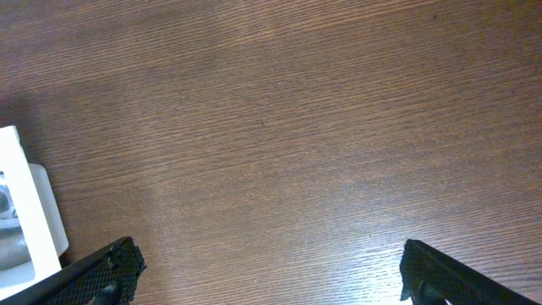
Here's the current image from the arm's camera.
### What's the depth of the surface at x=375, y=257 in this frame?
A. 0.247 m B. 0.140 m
A.

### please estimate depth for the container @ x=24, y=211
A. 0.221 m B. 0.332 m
A.

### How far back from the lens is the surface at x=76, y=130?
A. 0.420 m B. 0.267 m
B.

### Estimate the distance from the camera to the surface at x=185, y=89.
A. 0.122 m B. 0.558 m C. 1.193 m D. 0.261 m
D.

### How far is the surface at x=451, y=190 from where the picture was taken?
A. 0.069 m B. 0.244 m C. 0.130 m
B.

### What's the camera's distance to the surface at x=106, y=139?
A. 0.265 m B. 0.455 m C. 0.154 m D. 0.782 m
A.

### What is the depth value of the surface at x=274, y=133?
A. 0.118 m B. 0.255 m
B.

